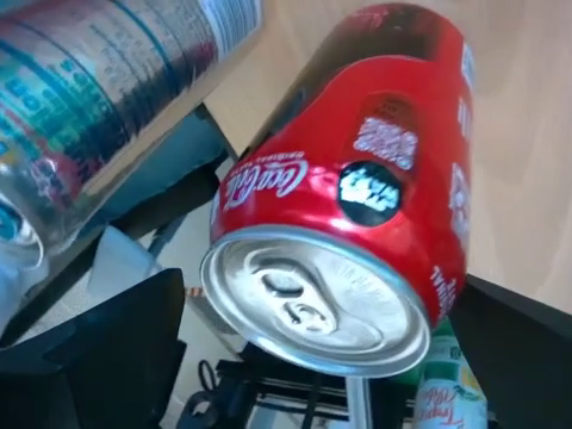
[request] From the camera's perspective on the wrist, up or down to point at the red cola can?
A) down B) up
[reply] B
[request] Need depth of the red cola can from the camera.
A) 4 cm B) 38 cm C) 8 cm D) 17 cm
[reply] C
